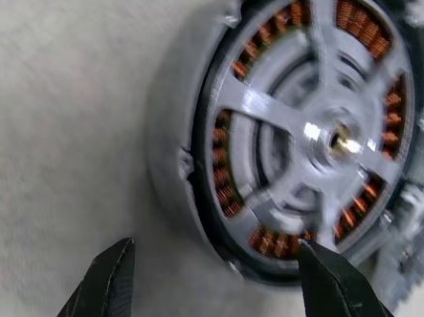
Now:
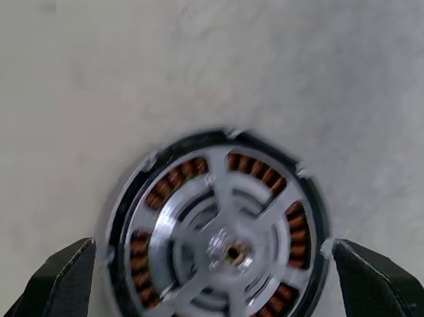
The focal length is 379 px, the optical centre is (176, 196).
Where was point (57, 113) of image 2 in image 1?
out of view
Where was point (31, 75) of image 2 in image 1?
out of view
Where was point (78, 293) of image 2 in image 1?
on the gripper
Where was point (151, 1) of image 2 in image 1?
out of view
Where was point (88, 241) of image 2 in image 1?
on the gripper
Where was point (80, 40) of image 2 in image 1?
out of view
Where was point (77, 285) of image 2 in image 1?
on the gripper
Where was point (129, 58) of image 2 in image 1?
out of view
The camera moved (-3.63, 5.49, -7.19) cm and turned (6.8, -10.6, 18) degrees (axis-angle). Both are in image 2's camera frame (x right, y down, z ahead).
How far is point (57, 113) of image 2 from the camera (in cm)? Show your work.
Match in image 1: out of view, so can't triangulate
Depth by eye ~ 13.5 cm
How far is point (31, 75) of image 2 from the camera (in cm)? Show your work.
Match in image 1: out of view, so can't triangulate
Depth by eye ~ 13.2 cm
